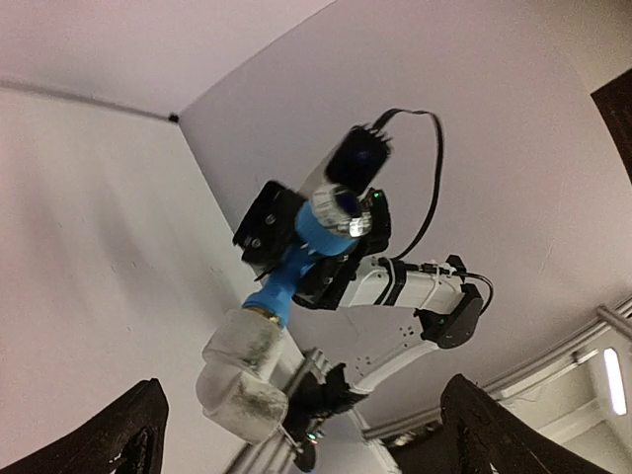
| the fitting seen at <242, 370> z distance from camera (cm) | 14.7 |
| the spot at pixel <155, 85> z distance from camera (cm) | 69.8 |
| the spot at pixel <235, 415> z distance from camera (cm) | 13.7 |
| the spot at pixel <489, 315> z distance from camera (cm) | 69.5 |
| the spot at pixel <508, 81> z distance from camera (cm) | 63.1 |
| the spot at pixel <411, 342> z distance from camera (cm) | 52.1 |
